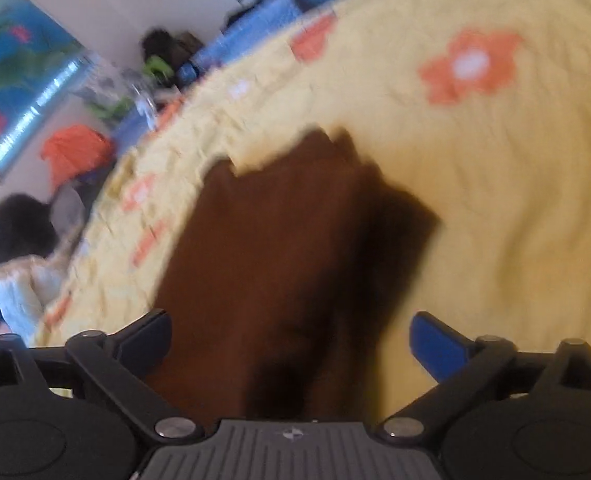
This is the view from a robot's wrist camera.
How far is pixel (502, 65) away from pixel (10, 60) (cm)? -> 281.4 cm.
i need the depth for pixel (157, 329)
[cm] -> 10.9 cm.
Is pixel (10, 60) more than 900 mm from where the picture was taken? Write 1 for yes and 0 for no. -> 1
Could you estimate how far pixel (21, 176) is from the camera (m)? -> 1.901 m.
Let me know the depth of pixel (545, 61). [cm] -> 18.0 cm.
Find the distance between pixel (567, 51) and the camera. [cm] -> 16.9 cm.
